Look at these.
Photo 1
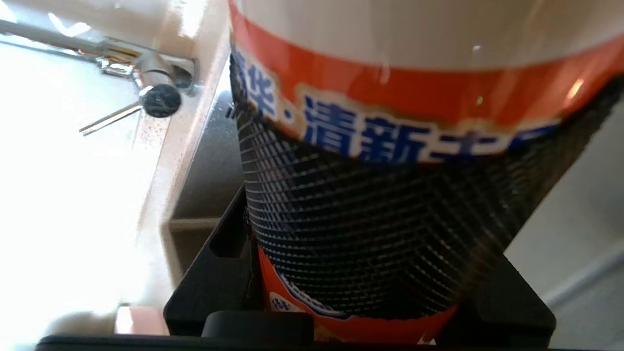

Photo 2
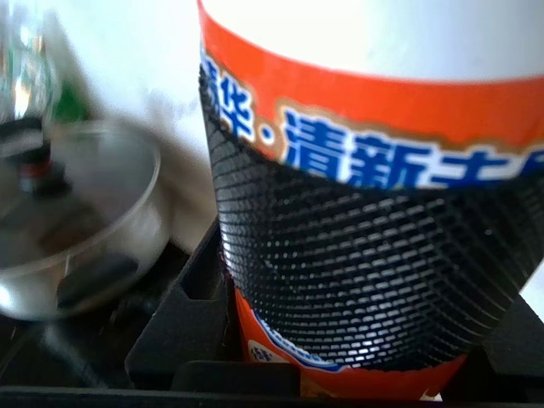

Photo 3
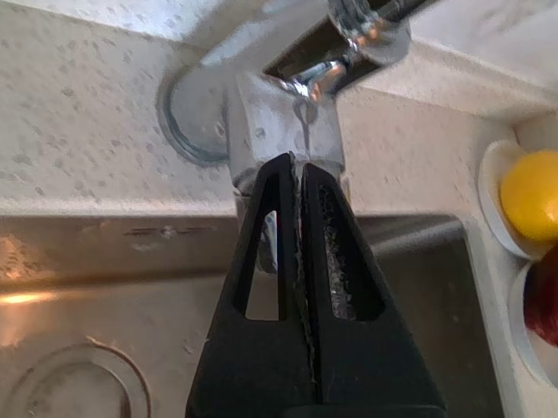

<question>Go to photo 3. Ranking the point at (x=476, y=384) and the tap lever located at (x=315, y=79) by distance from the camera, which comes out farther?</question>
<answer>The point at (x=476, y=384)</answer>
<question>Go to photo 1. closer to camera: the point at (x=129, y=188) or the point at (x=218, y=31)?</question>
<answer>The point at (x=218, y=31)</answer>
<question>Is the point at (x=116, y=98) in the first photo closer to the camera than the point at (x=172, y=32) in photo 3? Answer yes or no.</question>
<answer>No</answer>
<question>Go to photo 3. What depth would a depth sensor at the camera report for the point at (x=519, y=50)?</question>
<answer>14.6 inches</answer>
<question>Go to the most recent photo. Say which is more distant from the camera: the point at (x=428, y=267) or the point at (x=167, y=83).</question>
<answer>The point at (x=428, y=267)</answer>
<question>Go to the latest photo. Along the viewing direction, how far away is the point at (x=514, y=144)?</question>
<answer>19.2 inches</answer>
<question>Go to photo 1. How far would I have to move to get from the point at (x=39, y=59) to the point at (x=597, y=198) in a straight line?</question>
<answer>24.5 inches</answer>
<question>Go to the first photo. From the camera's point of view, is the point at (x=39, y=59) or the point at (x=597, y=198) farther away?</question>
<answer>The point at (x=39, y=59)</answer>
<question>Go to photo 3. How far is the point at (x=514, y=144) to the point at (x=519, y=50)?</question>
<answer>5.4 inches</answer>
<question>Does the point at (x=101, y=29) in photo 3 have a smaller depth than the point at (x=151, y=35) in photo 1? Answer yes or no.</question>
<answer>Yes</answer>
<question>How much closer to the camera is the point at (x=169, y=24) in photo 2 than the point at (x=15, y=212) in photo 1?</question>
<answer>5.9 inches</answer>
